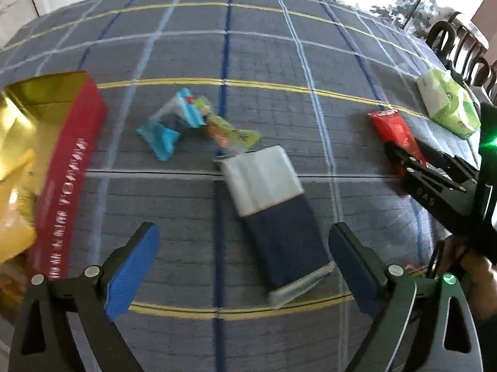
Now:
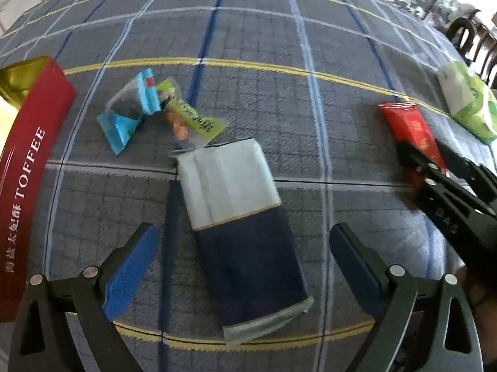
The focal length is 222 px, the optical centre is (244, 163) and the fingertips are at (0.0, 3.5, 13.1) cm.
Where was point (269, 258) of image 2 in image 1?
[299, 234]
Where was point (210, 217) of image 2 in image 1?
[254, 205]
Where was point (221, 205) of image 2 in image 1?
[261, 195]
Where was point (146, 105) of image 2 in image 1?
[191, 120]
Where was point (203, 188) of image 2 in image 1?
[246, 184]
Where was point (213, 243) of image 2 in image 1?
[258, 226]
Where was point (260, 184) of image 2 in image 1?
[287, 178]
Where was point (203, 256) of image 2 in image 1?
[252, 237]
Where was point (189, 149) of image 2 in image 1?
[231, 155]
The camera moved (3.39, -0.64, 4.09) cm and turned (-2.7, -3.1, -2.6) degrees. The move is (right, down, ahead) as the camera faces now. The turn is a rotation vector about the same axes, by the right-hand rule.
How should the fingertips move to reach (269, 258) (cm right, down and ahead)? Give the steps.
In image 1: (299, 234)
Lens distortion: too large to triangulate
Depth ≈ 11.2 cm
Right of the camera ≈ 1.4 cm
Down from the camera ≈ 5.2 cm
From the fingertips = (right, down, depth) - fingertips = (1.4, 5.2, 11.2) - (0.0, 3.5, 13.1) = (1.4, 1.7, -1.9) cm
Between the fingers? maybe
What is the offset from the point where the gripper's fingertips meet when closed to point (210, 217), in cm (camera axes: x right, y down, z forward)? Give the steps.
In image 1: (254, 205)
Lens distortion: small
With the camera's turn undone = (254, 205) rotated by (2.7, 3.1, 2.6) degrees = (264, 195)
Parallax in x = 264 - 210 = 54 px
Pixels from centre = 264 - 244 = 20 px
Depth = (focal length × move right - pixels from centre × move ahead) / parallax = (222 × 3.39 - 20 × 4.09) / 54 = (752.58 - 81.8) / 54 = 670.78 / 54 = 12.4 cm
Right of the camera = (x - centre x) × depth / focal length = (210 - 244) × 12.4 / 222 = -1.9 cm
Down from the camera = (y - centre y) × depth / focal length = (217 - 163) × 12.4 / 222 = 3.0 cm
From the fingertips = (right, down, depth) - fingertips = (-1.9, 3.0, 12.4) - (0.0, 3.5, 13.1) = (-1.9, -0.5, -0.7) cm
Between the fingers? yes
